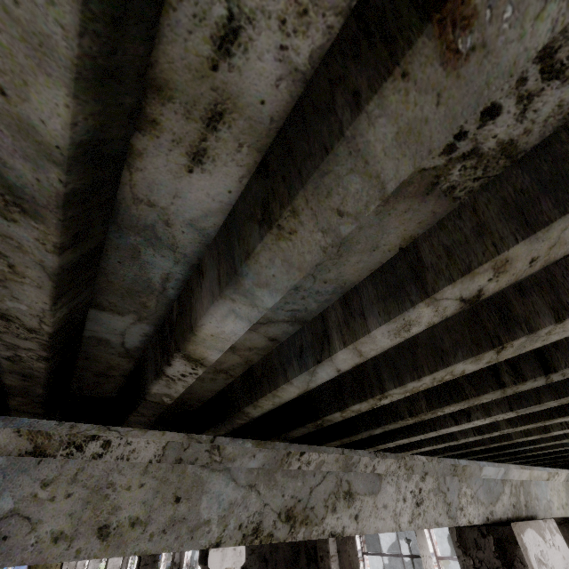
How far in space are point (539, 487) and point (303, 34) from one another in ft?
13.8

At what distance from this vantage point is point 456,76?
1.36 feet

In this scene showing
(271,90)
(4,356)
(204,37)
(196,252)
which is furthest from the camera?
(4,356)

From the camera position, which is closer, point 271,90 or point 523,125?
point 271,90

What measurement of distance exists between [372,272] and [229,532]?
1.33m

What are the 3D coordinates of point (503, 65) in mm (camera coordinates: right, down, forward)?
(312, -312, 405)

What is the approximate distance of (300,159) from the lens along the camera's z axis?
1.81 ft

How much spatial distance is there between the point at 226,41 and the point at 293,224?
0.34m

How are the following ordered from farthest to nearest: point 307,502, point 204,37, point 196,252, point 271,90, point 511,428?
point 511,428 → point 307,502 → point 196,252 → point 271,90 → point 204,37

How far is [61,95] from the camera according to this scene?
0.41 m

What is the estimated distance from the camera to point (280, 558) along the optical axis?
866 centimetres

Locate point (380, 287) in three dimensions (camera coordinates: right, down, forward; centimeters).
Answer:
(32, 1, 96)

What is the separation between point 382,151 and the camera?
493 mm

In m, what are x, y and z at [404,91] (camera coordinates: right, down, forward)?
(0.18, -0.29, 0.42)

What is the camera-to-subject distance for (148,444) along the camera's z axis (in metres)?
1.17

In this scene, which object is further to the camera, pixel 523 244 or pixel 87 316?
pixel 87 316

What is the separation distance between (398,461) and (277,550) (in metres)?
10.0

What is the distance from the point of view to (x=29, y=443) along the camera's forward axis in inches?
39.4

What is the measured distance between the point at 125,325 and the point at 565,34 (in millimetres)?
1479

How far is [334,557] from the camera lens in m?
7.04

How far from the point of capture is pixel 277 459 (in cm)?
146

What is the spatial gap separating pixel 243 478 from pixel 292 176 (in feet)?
4.68

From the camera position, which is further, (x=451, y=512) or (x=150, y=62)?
(x=451, y=512)
